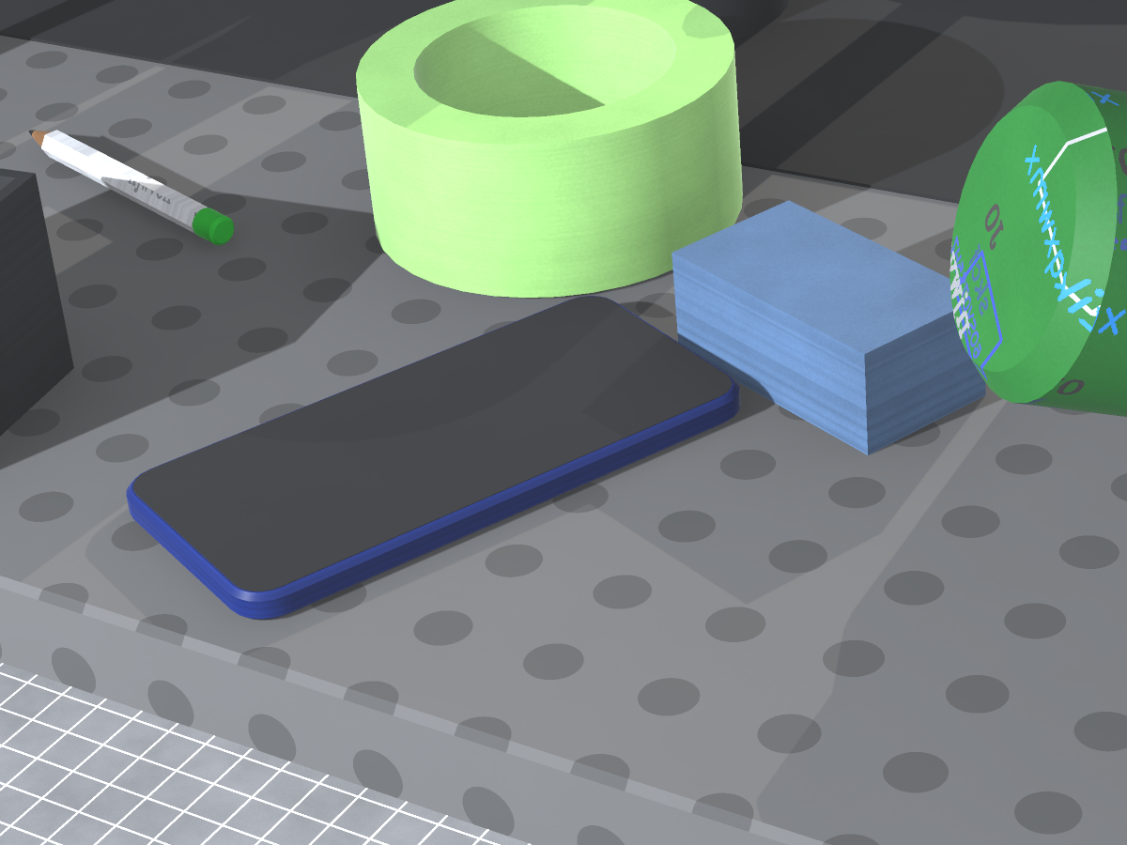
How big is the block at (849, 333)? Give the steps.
Physical size ≈ 8.6 cm
Opposite edges: (690, 244), (971, 402)
Size in pixels = √((971 − 690)² + (402 − 244)²) = 322 px
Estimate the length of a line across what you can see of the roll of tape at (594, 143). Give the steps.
Physical size ≈ 10.6 cm
Opposite edges: (367, 156), (738, 135)
Size in pixels = √((738 − 367)² + (156 − 135)²) = 372 px
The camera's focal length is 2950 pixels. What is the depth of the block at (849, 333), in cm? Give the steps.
Distance from the camera = focal length × physical size ÷ size in pixels = 2950 × 8.6 ÷ 322 = 78.8 cm
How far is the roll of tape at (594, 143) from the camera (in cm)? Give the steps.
Distance from the camera = focal length × physical size ÷ size in pixels = 2950 × 10.6 ÷ 372 = 84.1 cm
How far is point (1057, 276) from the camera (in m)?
0.601
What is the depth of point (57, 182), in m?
0.919
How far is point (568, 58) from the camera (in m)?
0.890
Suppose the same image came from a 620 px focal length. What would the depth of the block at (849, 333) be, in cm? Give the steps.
Distance from the camera = focal length × physical size ÷ size in pixels = 620 × 8.6 ÷ 322 = 16.6 cm
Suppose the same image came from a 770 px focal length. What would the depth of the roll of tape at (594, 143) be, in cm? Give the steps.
Distance from the camera = focal length × physical size ÷ size in pixels = 770 × 10.6 ÷ 372 = 21.9 cm
